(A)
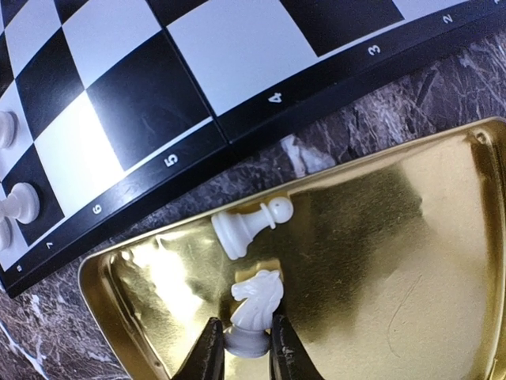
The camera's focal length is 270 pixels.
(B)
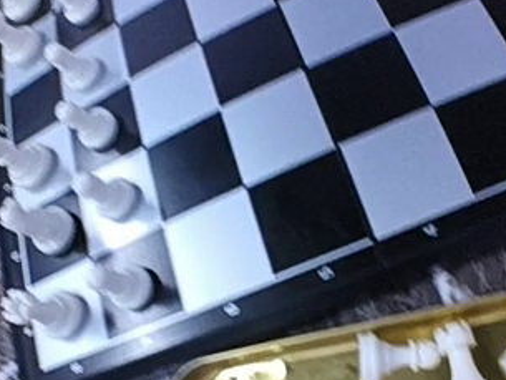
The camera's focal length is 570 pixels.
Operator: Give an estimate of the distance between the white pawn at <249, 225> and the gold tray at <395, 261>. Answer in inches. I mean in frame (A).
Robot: Approximately 2.1 inches.
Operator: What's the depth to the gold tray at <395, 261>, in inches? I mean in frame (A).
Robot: Approximately 3.3 inches.
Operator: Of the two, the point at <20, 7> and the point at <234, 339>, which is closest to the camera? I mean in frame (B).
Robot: The point at <234, 339>.
